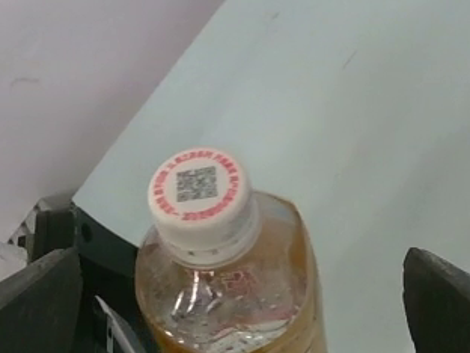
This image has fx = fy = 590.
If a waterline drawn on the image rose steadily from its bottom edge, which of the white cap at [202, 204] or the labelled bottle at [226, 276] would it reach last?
the white cap
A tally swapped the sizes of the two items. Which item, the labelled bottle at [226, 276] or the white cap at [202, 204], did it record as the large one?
the white cap
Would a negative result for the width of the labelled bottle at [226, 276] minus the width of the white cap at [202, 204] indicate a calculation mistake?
yes
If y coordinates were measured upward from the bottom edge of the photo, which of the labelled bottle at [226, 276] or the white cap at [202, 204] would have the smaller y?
the labelled bottle
